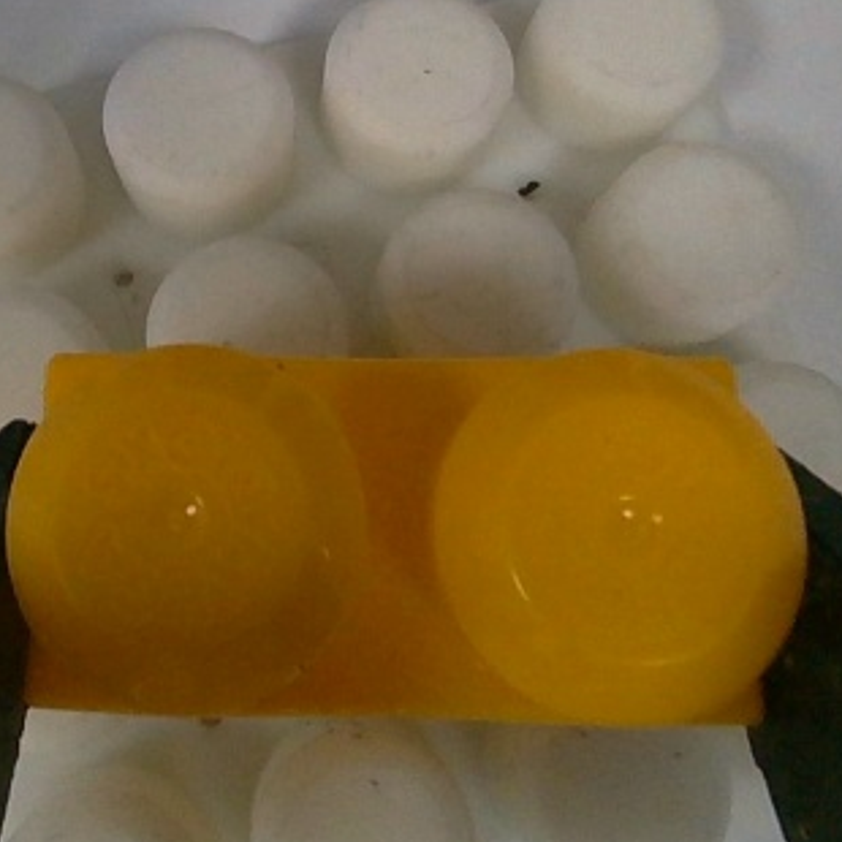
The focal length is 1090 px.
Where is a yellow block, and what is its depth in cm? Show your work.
Position in the image: (552, 539)
Opposite edges: (9, 533), (805, 539)
Size in pixels = sqrt((805 - 9)^2 + (539 - 533)^2) = 796 px
Real size ≈ 5.7 cm
Depth = focal length * real size / size in pixels = 1090 * 5.7 / 796 = 7.8 cm
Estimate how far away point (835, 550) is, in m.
0.083
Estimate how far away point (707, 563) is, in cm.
7.3
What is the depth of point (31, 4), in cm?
18.2
